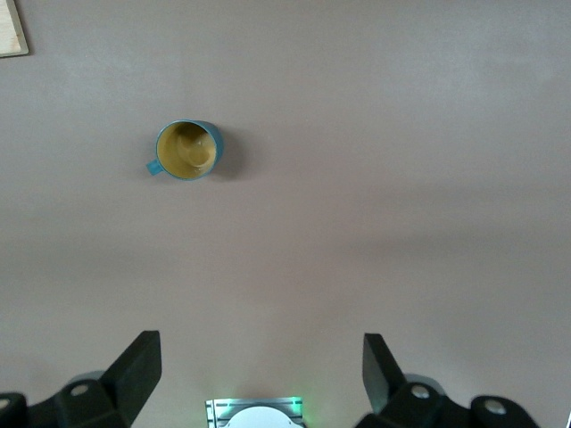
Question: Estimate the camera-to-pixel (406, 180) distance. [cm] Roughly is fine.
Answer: About 57 centimetres from the camera.

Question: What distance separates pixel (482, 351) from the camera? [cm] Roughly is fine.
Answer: 67 centimetres or so.

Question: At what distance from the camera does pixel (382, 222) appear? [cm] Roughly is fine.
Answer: 59 centimetres.

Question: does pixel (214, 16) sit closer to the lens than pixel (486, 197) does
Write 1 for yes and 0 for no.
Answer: 1

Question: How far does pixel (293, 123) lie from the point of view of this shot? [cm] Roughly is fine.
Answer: Estimated at 54 centimetres.

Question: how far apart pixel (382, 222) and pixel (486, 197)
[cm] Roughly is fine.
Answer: I'd say 18 centimetres.

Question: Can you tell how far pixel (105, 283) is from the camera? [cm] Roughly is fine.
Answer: The camera is 62 centimetres from pixel (105, 283).

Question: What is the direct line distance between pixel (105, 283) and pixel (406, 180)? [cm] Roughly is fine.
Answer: ~56 centimetres

